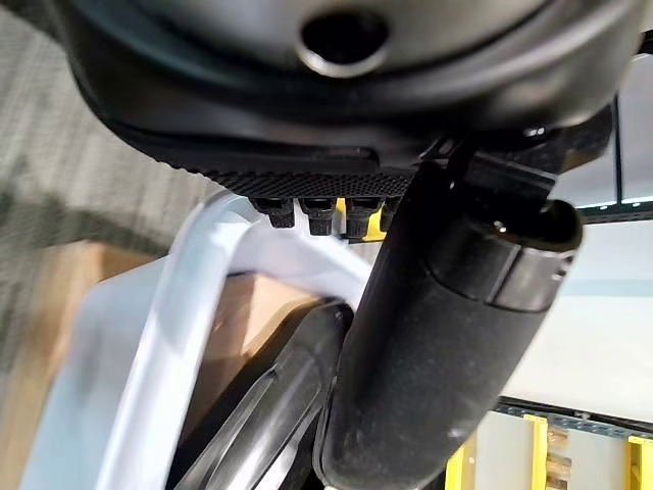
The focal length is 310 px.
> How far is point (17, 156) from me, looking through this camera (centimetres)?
43.3 cm
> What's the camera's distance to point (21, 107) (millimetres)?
434 mm
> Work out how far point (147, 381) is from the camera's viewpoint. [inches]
6.3 in
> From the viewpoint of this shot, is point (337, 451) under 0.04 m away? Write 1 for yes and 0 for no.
0
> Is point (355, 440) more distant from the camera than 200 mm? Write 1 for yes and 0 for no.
0
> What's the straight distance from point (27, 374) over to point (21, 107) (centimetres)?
37.3 cm
